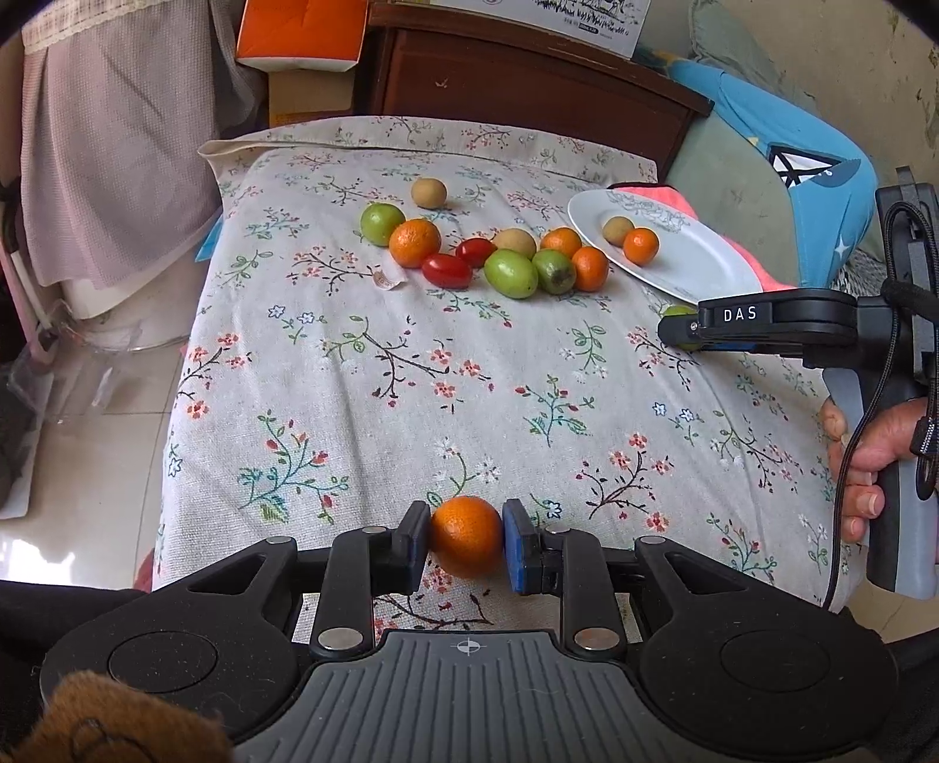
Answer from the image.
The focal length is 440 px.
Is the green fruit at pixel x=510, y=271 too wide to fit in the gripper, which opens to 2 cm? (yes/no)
yes
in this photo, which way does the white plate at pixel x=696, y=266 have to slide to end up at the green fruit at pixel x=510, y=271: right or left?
left
